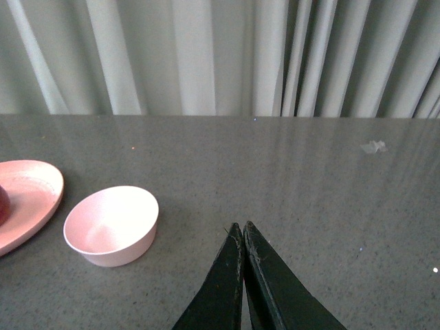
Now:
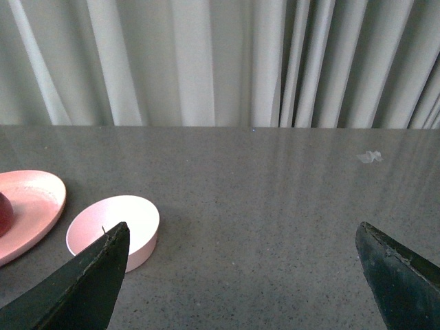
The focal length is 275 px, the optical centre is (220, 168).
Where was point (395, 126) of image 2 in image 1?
[400, 116]
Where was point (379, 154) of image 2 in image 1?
[383, 144]
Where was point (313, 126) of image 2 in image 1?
[315, 115]
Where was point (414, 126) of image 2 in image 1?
[420, 116]
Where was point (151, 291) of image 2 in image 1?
[150, 283]
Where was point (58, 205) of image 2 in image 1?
[55, 195]
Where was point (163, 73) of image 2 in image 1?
[163, 61]
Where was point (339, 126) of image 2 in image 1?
[342, 116]
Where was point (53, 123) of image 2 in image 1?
[51, 112]
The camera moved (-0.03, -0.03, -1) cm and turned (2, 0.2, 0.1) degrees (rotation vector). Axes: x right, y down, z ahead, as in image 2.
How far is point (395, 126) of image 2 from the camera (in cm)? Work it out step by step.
Match in image 1: (400, 116)
Lens distortion: small
With the camera's turn undone = (400, 116) rotated by (-2, -0.2, -0.1) degrees = (397, 126)
Parallax in x = 397 − 395 = 2 px, too small to triangulate
Estimated depth ≈ 69.5 cm
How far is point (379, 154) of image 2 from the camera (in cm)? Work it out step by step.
Match in image 1: (383, 144)
Lens distortion: small
With the camera's turn undone = (383, 144) rotated by (-2, -0.2, -0.1) degrees = (381, 153)
Parallax in x = 381 − 379 = 2 px, too small to triangulate
Estimated depth ≈ 59.9 cm
